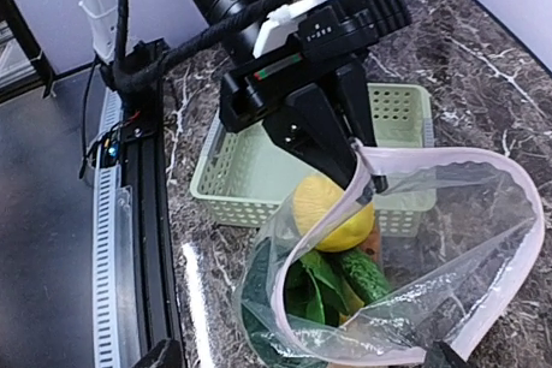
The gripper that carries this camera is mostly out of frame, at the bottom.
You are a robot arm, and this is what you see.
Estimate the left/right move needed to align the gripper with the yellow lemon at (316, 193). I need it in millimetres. right: 10
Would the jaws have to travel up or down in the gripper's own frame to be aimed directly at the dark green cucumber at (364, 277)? down
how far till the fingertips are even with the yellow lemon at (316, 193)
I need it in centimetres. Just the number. 20.9
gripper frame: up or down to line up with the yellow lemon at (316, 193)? down
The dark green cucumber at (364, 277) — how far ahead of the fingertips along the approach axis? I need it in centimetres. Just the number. 18.0
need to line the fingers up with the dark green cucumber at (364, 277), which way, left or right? right
